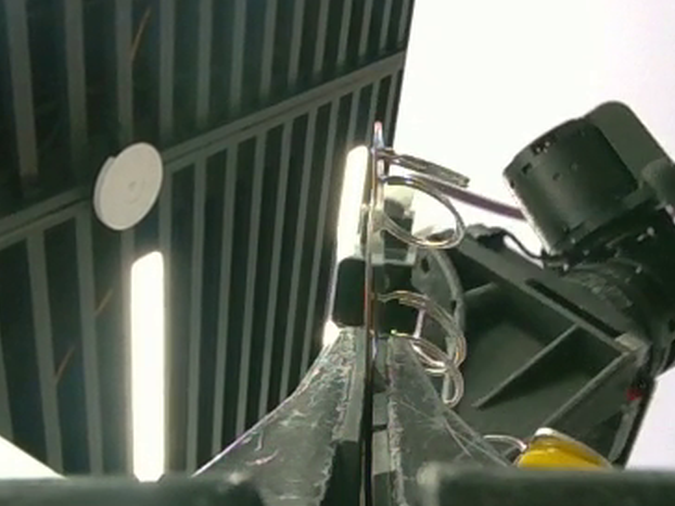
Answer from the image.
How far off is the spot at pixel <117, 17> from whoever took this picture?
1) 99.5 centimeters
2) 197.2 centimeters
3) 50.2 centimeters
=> 2
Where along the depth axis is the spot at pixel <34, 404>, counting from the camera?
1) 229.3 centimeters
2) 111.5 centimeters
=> 1
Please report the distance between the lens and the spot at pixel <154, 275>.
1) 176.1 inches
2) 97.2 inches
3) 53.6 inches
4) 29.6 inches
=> 2
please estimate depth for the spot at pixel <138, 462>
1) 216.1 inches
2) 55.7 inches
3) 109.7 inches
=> 3
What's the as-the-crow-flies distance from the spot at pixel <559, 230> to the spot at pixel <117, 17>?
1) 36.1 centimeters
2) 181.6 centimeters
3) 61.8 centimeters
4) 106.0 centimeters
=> 2
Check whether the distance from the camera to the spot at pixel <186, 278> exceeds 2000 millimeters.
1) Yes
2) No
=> 1
